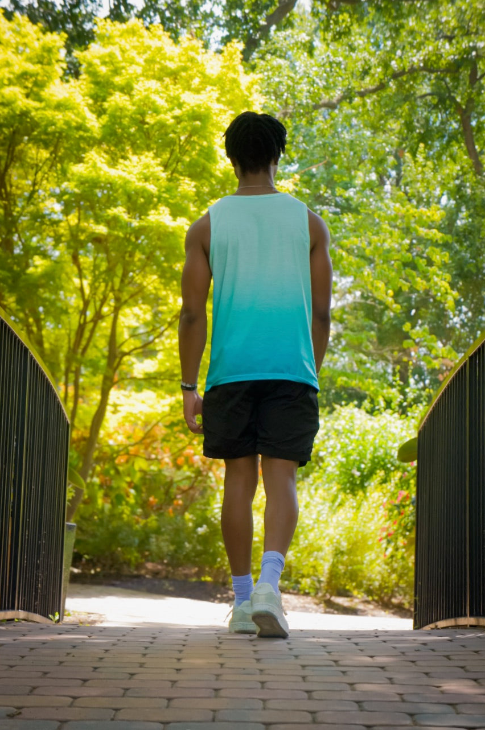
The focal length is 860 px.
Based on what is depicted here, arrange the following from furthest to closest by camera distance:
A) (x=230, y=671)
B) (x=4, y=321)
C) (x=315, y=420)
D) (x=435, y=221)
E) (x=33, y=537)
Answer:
(x=435, y=221), (x=33, y=537), (x=4, y=321), (x=315, y=420), (x=230, y=671)

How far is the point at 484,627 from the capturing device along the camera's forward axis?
3718mm

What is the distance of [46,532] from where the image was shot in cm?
513

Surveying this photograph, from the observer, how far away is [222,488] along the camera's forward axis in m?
11.5

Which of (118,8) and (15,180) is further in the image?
(118,8)

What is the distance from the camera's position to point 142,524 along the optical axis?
36.6 feet

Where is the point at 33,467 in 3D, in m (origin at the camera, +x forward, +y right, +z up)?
(4.54, -1.10, -0.54)

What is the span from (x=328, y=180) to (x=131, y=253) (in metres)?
13.8

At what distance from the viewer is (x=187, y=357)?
10.9 ft

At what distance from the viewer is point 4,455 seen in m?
3.88

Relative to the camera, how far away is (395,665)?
2.39m

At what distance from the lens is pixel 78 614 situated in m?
7.04

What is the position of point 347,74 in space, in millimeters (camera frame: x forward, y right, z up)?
(15735, 1913, 5300)

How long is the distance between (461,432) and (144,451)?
25.4 feet

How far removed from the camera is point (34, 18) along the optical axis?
14.4 m

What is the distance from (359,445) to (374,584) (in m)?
2.99

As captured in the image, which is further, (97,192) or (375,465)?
(375,465)

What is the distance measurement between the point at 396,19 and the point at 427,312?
9.72 m

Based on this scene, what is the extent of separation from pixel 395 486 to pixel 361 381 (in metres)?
5.78

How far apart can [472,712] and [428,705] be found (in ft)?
0.32

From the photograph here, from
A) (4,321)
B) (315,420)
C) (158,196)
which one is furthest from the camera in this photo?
(158,196)

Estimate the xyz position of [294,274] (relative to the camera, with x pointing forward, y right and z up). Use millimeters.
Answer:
(3186, 190, 334)

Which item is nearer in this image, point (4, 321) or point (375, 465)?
point (4, 321)
